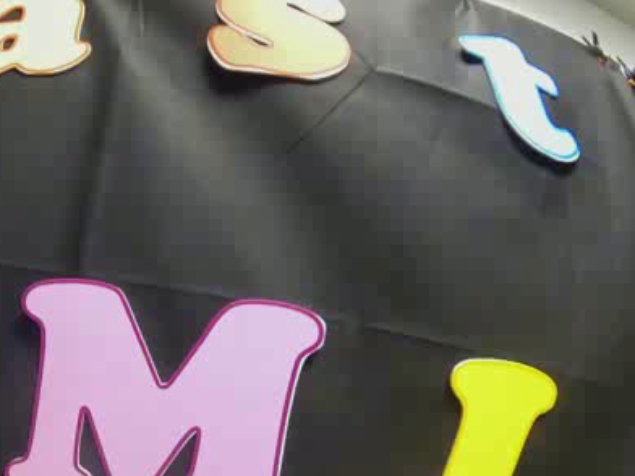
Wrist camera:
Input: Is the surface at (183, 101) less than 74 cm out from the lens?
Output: Yes.
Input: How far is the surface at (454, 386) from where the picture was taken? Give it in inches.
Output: Approximately 21.1 in.
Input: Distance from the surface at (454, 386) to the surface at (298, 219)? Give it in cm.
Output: Somewhere around 25.5 cm.
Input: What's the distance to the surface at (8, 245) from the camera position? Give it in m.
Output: 0.491 m, roughly.
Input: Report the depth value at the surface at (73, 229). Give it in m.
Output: It's 0.510 m away.
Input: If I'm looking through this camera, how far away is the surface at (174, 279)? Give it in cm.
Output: Somewhere near 51.2 cm.
